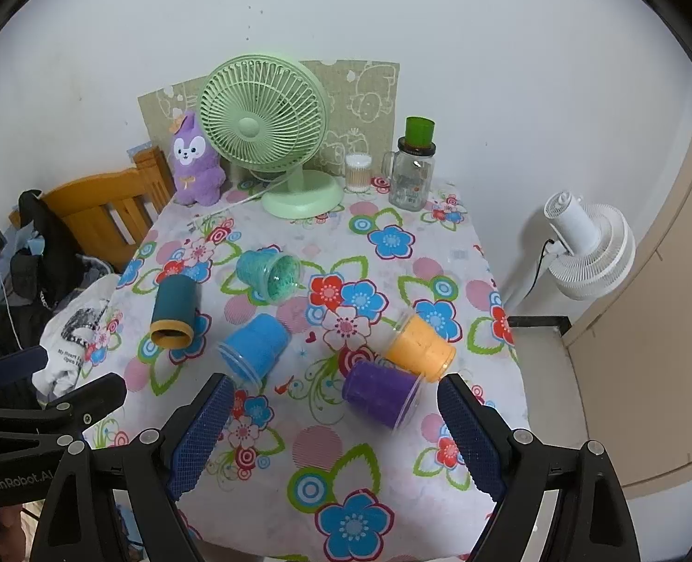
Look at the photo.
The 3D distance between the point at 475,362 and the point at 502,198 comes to 22 inches.
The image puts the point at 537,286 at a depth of 39 inches.
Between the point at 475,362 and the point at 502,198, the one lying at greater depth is the point at 502,198.
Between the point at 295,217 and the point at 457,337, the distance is 15 inches.
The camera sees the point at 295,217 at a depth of 22 inches.
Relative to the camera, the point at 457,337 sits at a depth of 15 inches.
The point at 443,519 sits 9 inches from the camera.
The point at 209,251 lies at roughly 20 inches from the camera.
